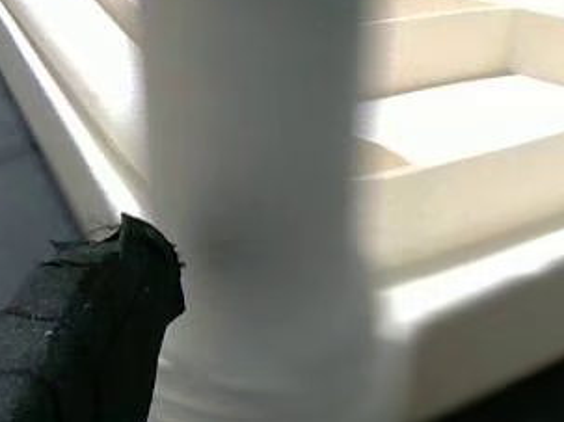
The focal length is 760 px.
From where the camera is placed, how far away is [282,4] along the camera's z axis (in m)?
0.097

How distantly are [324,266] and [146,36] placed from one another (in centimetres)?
4.3

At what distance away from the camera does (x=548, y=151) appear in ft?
0.679

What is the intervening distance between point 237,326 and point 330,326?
0.63 inches

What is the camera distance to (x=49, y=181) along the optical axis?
28.9 centimetres

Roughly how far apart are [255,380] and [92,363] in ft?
0.150

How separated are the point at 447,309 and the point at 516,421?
41mm

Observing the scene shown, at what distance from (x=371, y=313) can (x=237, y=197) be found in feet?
0.119

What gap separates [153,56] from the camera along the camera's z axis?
10.3cm

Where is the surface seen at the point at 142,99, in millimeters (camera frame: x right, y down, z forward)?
(-19, -16, 107)

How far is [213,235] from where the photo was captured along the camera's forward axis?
0.111 m

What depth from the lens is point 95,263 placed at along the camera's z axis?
3.40 inches

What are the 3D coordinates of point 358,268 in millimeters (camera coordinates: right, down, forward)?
(13, 9, 124)

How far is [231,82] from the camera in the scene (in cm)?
10.1

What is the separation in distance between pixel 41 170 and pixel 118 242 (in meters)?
0.216

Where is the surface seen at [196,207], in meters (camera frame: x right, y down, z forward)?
(-0.012, -0.001, 0.110)

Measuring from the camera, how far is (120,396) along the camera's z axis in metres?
0.083

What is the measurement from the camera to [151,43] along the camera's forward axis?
0.103m
